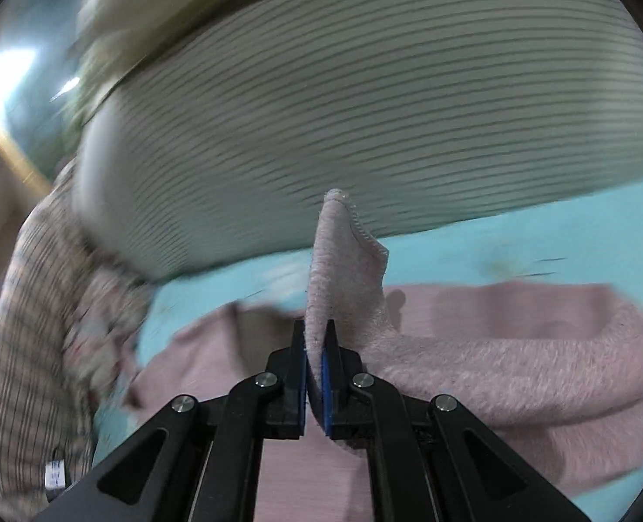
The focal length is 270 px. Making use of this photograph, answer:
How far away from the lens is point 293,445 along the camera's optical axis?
0.21 m

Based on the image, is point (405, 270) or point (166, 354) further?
point (166, 354)

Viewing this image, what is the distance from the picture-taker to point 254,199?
10.42 inches

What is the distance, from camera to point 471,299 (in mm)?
185

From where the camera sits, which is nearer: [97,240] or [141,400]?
[141,400]

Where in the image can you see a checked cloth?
[22,363]

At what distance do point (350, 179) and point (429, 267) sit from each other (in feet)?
0.34

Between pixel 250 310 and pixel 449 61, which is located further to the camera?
pixel 250 310

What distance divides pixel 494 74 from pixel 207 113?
0.759ft

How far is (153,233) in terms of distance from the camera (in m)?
0.38

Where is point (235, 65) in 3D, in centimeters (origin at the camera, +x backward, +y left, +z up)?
(-15.8, 6.4, 15.1)

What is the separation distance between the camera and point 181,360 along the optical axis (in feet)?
1.20

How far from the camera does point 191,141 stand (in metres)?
0.22

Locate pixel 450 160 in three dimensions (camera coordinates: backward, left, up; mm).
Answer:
(-191, -106, 82)

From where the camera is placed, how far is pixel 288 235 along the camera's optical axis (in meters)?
0.30

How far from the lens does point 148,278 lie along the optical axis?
56.7 centimetres

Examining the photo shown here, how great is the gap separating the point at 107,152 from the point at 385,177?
1.144ft

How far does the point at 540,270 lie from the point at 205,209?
1.140 ft
